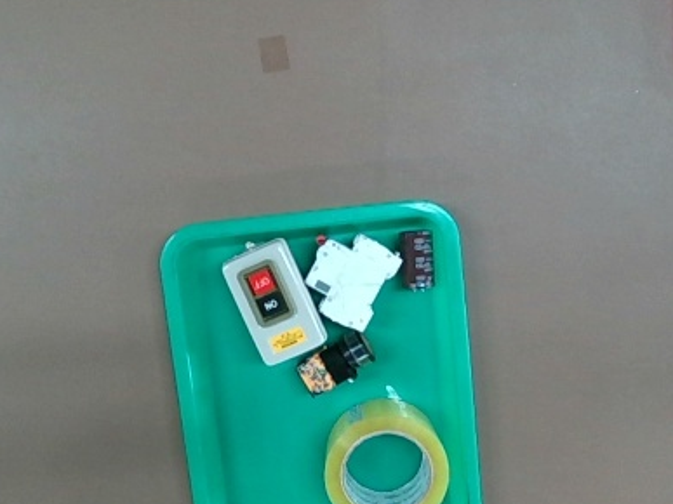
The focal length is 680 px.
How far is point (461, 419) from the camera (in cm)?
62.6
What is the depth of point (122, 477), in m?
0.642
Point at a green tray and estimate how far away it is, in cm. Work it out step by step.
Position in the image: (256, 428)
Opposite edges: (179, 405), (469, 373)
Apparent span = sqrt((469 - 179)^2 + (405 - 373)^2) = 292 px
True span ≈ 26.6 cm
Depth = focal length * true span / apparent span = 680 * 26.6 / 292 = 61.9 cm
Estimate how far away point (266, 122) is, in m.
0.598
